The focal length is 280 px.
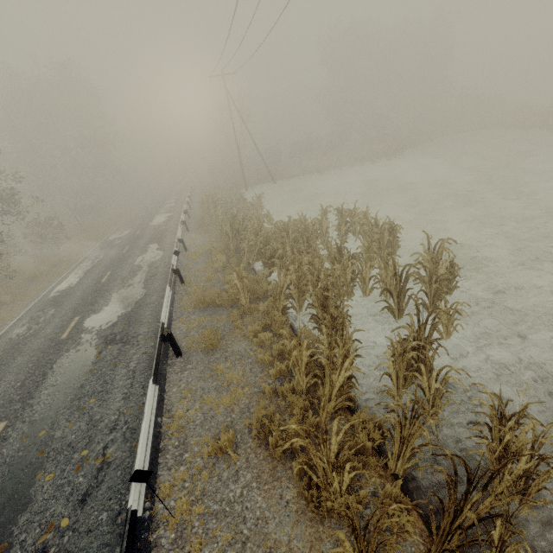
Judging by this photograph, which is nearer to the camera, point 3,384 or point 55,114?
point 3,384

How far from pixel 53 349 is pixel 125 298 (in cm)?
315

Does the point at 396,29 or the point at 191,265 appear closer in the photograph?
the point at 191,265

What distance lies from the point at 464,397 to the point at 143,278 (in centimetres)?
1335

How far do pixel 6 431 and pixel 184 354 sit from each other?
4174mm

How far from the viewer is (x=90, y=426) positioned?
240 inches

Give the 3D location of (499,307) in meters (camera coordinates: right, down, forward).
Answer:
(6.02, 0.83, 7.46)

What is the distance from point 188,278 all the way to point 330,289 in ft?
25.8

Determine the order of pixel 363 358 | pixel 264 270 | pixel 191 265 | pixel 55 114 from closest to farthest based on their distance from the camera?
pixel 363 358 < pixel 264 270 < pixel 191 265 < pixel 55 114

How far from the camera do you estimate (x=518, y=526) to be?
3.67 metres

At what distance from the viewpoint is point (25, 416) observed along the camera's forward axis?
674 cm

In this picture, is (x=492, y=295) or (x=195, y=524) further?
(x=492, y=295)

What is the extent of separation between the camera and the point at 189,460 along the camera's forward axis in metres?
5.12

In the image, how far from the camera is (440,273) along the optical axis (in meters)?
7.39

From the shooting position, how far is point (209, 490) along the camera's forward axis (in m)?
4.62

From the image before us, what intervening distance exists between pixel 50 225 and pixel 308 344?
29994mm

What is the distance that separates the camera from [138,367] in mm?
7605

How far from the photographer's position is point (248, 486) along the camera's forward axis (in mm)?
4543

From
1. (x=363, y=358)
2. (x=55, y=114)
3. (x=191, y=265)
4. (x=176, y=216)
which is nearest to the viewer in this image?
(x=363, y=358)

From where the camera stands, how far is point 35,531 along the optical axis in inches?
174
